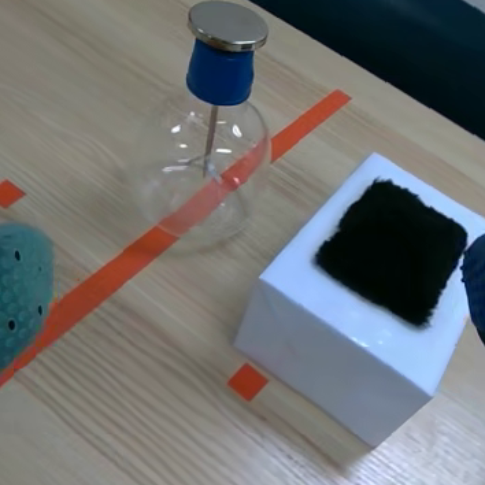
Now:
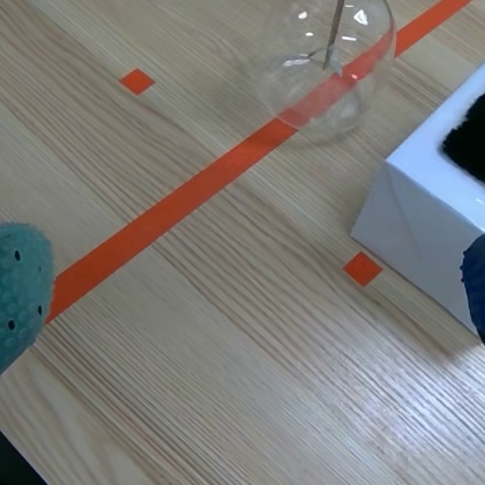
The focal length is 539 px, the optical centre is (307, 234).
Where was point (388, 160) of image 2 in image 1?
[262, 276]
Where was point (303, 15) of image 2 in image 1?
[176, 129]
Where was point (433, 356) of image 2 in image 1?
[323, 470]
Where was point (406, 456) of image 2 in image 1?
out of view
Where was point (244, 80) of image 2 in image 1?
[123, 187]
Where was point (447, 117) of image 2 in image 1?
[320, 227]
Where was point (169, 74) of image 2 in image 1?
[41, 185]
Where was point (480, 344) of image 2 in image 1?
[371, 450]
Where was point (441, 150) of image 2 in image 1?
[315, 262]
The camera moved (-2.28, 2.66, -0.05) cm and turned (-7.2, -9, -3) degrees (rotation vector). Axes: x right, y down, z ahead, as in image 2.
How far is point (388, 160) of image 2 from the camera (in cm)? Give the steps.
Match in image 1: (262, 276)
Lens distortion: small
Corrected for the turn = (262, 276) rotated by (7.2, 9, 3) degrees = (347, 208)
Parallax in y = 208 - 160 = 48 px
Pixels from centre = 208 - 234 = -26 px
Depth = (focal length * move down - pixels from centre * move ahead) / parallax = (539 * 2.66 - (-26) * (-0.05)) / 48 = (1433.74 - 1.3) / 48 = 1432.44 / 48 = 29.8 cm
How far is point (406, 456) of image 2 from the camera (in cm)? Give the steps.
Match in image 1: out of view, so can't triangulate
Depth by eye ~ 29.1 cm
